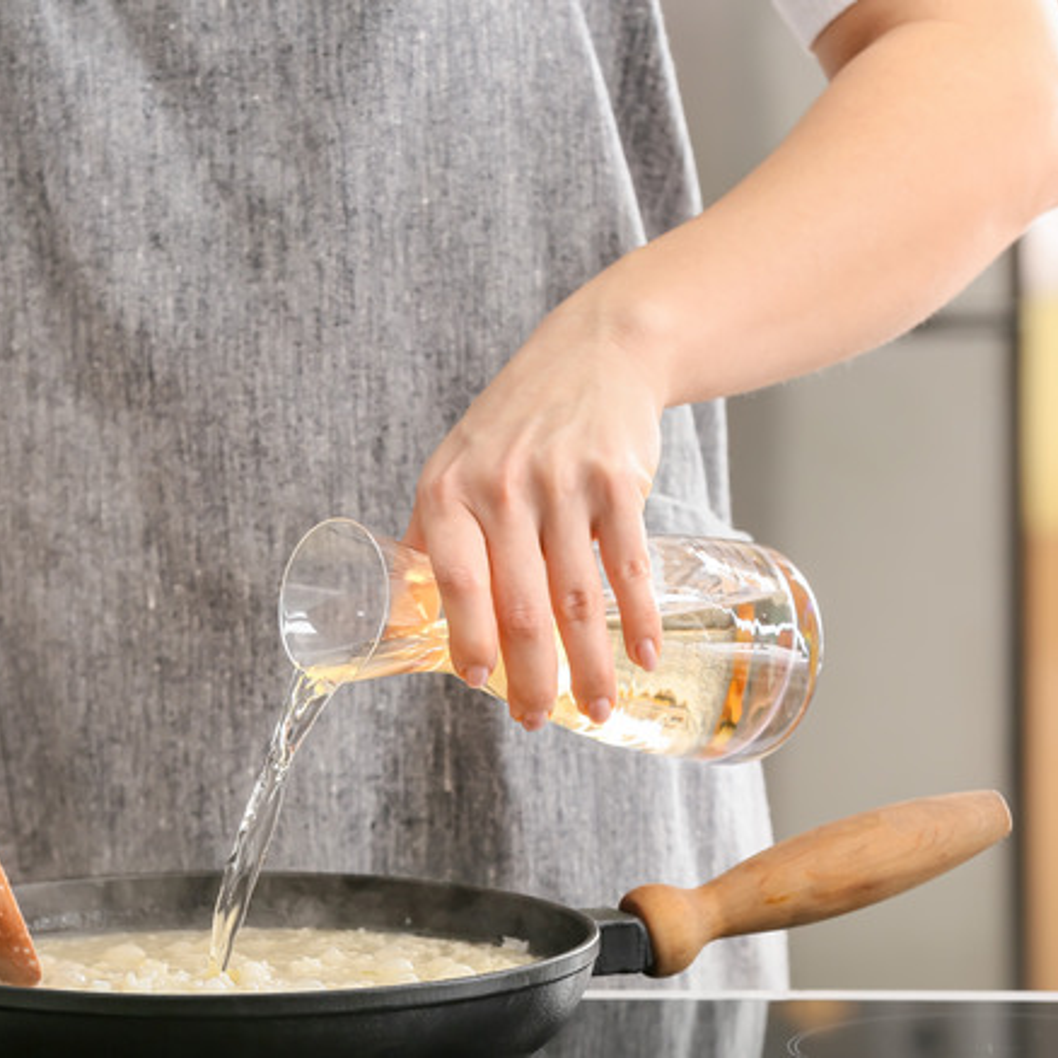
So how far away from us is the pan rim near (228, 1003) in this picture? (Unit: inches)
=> approx. 40.4 inches
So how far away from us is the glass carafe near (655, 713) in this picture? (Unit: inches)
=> approx. 48.4 inches
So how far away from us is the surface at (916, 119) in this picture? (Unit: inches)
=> approx. 51.9 inches
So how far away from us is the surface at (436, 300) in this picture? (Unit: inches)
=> approx. 57.3 inches
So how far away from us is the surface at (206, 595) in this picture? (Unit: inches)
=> approx. 57.2 inches
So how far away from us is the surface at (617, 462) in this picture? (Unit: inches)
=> approx. 44.6 inches
